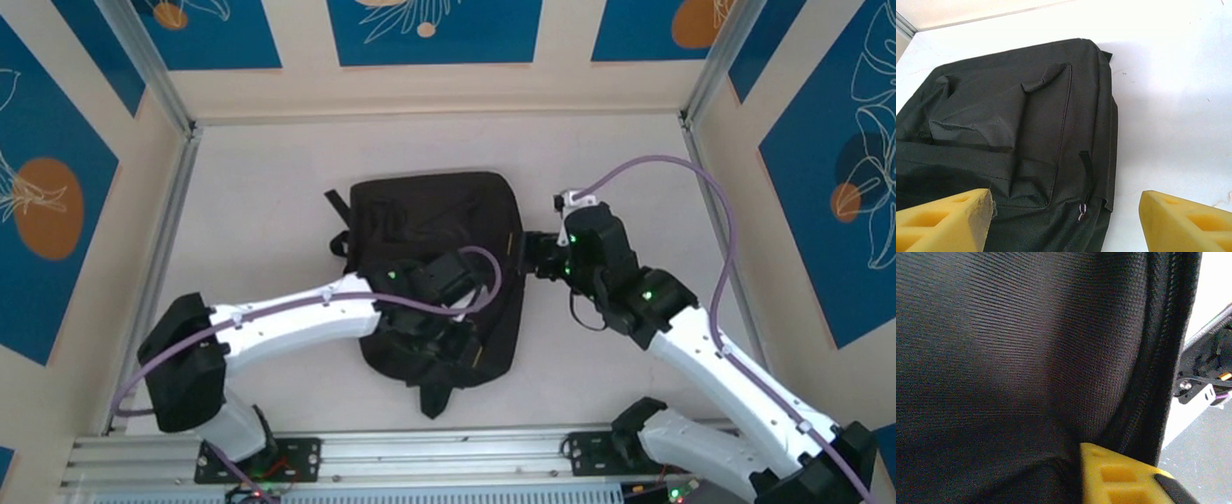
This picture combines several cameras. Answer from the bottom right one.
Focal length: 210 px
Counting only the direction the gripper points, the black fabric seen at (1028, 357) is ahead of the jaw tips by 0.032 m.
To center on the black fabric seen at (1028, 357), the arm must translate left.
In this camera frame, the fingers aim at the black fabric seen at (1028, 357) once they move up.
